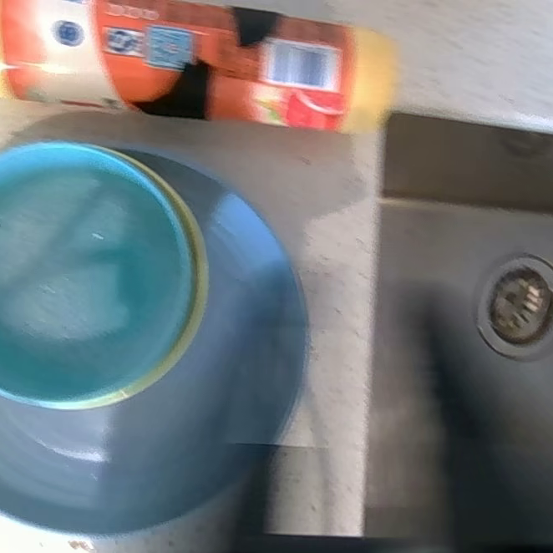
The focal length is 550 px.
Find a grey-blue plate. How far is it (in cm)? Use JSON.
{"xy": [104, 470], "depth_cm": 29.6}
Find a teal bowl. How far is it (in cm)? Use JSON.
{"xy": [114, 261], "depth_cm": 26.1}
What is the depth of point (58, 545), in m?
0.293
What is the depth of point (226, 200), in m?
0.302
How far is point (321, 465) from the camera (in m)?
0.332
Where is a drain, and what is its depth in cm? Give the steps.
Position in the image: (523, 306)
Edges: (505, 355), (540, 259)
Size in pixels = √((540 − 505)² + (355 − 259)²) = 102 px
Physical size ≈ 11.6 cm
Distance = focal length × physical size ÷ size in pixels = 550 × 11.6 ÷ 102 = 62.5 cm
